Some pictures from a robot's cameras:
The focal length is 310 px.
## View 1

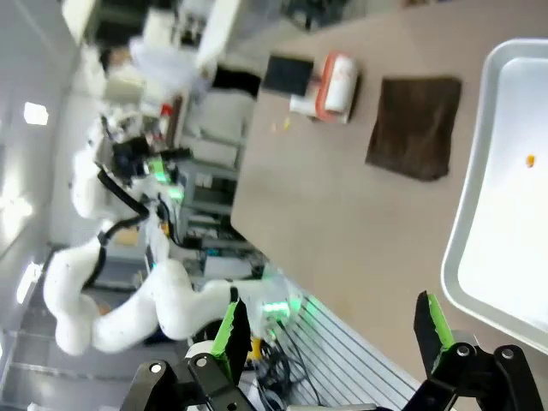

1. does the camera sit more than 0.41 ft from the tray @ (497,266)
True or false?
true
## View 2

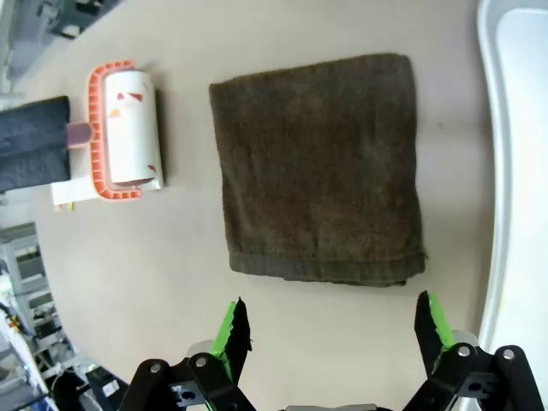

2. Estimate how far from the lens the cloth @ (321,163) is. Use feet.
Around 0.7 ft.
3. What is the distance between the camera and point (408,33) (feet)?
0.6 ft.
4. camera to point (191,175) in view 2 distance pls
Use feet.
That's 0.9 ft.
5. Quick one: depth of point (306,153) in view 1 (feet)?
Approximately 2.3 ft.
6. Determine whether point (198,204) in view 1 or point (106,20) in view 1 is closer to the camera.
Point (198,204) in view 1 is closer.
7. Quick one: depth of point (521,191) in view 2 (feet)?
Point (521,191) in view 2 sits about 0.5 ft away.
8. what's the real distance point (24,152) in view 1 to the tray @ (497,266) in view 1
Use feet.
Roughly 14.8 ft.
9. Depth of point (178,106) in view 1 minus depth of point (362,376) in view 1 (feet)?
Point (178,106) in view 1 sits 4.7 ft further back.
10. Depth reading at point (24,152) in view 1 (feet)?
I'd estimate 10.2 ft.
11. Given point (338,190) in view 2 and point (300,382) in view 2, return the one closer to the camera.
Point (338,190) in view 2 is in front.
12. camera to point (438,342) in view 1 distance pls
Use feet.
Its depth is about 0.3 ft.
